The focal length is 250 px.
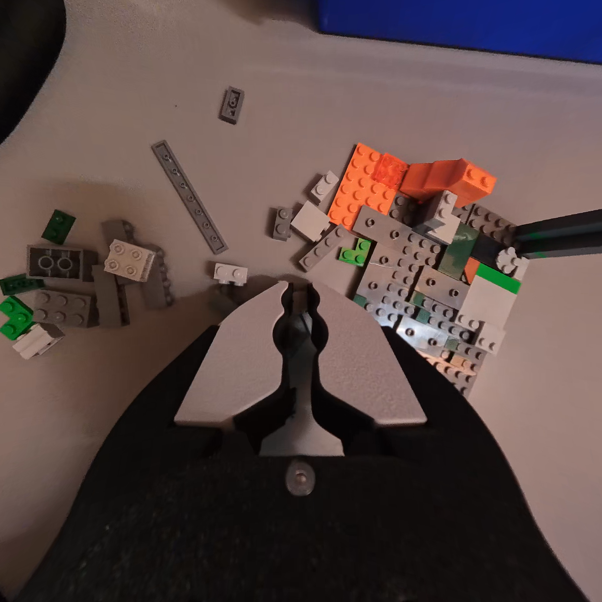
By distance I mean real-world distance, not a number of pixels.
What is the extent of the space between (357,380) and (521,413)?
0.170 meters

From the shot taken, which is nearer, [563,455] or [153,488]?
[153,488]

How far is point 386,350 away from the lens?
0.085 meters

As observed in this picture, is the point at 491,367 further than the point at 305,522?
Yes

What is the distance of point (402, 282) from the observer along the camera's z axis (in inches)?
5.96

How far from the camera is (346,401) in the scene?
2.67 inches

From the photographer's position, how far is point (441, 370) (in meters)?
0.158

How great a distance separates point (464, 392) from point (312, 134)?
0.180m

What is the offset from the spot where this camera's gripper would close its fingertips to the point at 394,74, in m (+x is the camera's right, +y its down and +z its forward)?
(0.054, -0.124, 0.003)

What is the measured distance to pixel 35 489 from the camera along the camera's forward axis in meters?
0.134

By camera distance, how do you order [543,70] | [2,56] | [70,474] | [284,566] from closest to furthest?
1. [284,566]
2. [2,56]
3. [70,474]
4. [543,70]

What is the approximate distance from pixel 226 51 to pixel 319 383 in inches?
6.92

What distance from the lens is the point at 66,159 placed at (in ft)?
0.423

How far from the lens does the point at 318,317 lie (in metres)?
0.100

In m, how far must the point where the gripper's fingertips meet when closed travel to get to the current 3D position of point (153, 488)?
0.109

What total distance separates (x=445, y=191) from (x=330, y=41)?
0.354ft

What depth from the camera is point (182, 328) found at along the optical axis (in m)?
0.140

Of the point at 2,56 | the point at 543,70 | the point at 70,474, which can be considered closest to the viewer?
the point at 2,56

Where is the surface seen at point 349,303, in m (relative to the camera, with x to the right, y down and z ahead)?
(0.021, 0.001, 0.108)

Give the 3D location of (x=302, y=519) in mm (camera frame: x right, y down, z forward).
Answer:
(0, 38, 44)

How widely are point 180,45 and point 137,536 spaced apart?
199 mm

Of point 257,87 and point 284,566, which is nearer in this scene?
point 284,566

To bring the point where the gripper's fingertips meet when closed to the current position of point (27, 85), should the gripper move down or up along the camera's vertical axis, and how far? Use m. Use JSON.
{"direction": "up", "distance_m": 0.094}

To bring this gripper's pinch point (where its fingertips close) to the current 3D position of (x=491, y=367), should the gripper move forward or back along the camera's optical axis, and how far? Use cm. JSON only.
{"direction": "forward", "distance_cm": 2.1}

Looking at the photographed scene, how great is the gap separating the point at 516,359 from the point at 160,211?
0.237 meters

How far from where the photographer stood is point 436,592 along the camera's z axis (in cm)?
3.7

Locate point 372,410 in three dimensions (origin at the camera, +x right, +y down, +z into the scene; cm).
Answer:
(1.9, 2.9, 6.6)
